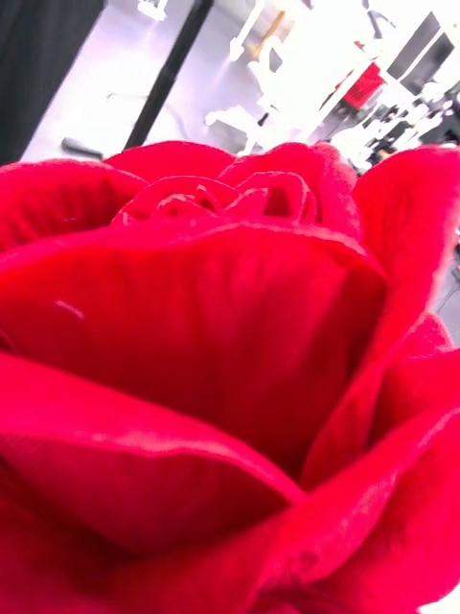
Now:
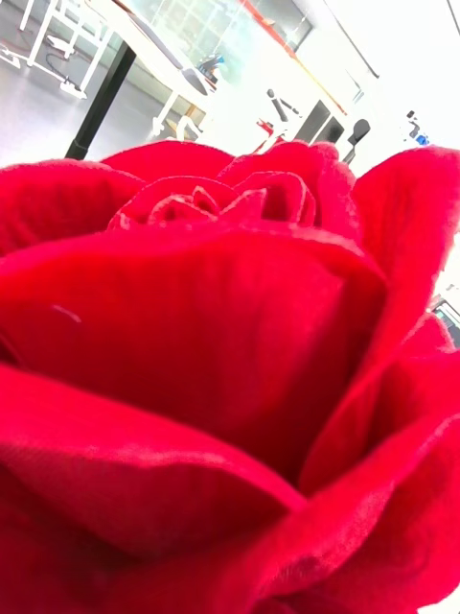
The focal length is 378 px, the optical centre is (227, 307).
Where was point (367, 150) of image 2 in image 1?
out of view
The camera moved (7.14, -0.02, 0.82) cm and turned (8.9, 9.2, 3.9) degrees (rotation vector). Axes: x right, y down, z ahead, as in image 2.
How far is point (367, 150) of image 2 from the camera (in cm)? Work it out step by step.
In image 1: out of view, so can't triangulate
Estimated depth ≈ 210.0 cm
